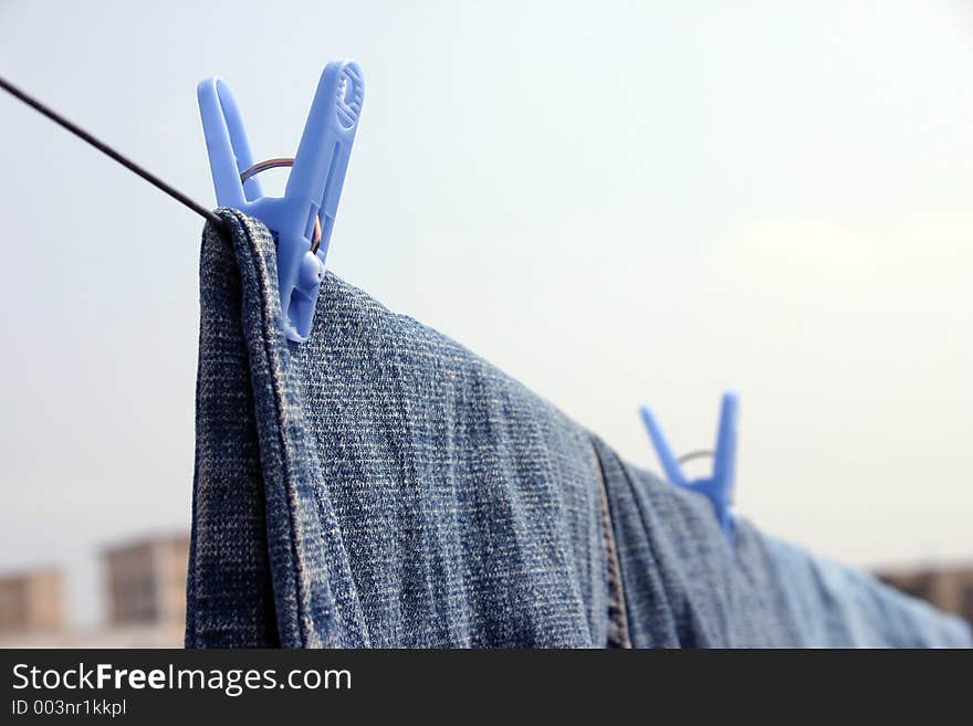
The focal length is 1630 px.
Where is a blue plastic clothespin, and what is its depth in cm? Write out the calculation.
Position in the image: (303, 180)
Endpoints: (299, 342), (325, 67)
Apparent size = sqrt((325 - 299)^2 + (342 - 67)^2) = 276 px
True size ≈ 7.2 cm
Depth = focal length * true size / apparent size = 1630 * 7.2 / 276 = 42.5 cm
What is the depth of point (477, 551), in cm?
50.7
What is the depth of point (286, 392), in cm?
39.9
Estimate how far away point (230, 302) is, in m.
0.406
